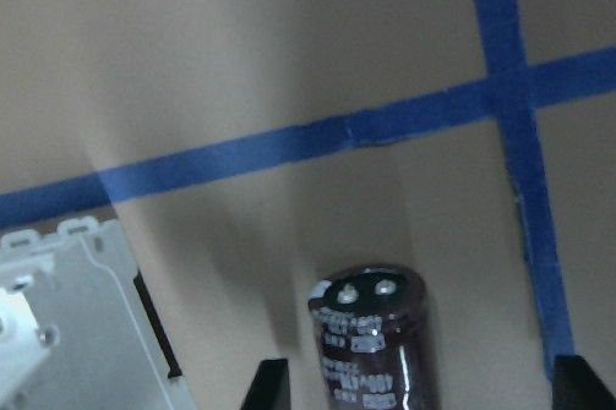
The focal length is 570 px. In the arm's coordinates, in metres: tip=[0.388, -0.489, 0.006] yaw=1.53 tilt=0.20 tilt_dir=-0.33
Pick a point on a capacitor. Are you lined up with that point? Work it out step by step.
Capacitor: pixel (379, 366)
Spot straight below the gripper: (418, 381)
Offset right in the picture ≈ -0.010 m
Offset up in the picture ≈ 0.021 m
Picture right, in the arm's axes = (cos(yaw), sin(yaw)) = (cos(1.53), sin(1.53)) = (0.041, 0.999)
Picture up, in the arm's axes = (-sin(yaw), cos(yaw)) = (-0.999, 0.041)
Move = offset right × picture right + offset up × picture up = -0.010 × (0.041, 0.999) + 0.021 × (-0.999, 0.041) = (-0.021, -0.009) m
Target = tip + move = (0.388, -0.489) + (-0.021, -0.009) = (0.367, -0.498) m
Length of the move = √((-0.021)² + (-0.009)²) = 0.023 m
Lined up (within 0.02 m)? 0.023 ≥ 0.02, so no
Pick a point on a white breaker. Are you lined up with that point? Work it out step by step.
White breaker: pixel (52, 360)
Spot straight below the gripper: (418, 381)
Offset right in the picture ≈ -0.079 m
Offset up in the picture ≈ 0.030 m
Picture right, in the arm's axes = (cos(yaw), sin(yaw)) = (cos(1.53), sin(1.53)) = (0.041, 0.999)
Picture up, in the arm's axes = (-sin(yaw), cos(yaw)) = (-0.999, 0.041)
Move = offset right × picture right + offset up × picture up = -0.079 × (0.041, 0.999) + 0.030 × (-0.999, 0.041) = (-0.033, -0.078) m
Target = tip + move = (0.388, -0.489) + (-0.033, -0.078) = (0.355, -0.567) m
Length of the move = √((-0.033)² + (-0.078)²) = 0.085 m
Lined up (within 0.02 m)? 0.085 ≥ 0.02, so no
